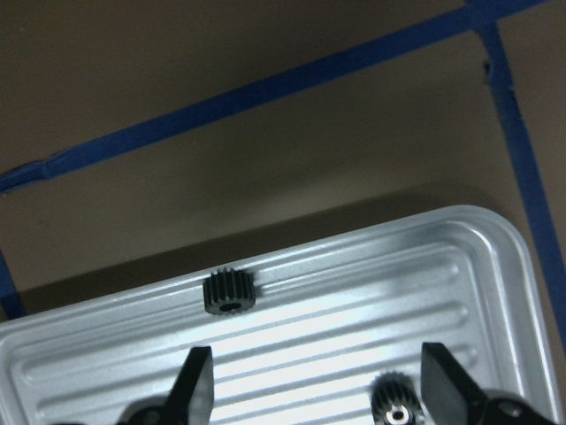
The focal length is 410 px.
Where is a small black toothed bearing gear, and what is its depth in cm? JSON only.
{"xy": [228, 289], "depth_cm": 17.0}
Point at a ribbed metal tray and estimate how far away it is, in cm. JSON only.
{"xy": [348, 305], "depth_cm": 18.1}
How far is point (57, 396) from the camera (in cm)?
19.3
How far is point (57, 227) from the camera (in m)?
0.193
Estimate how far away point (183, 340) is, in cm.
18.7
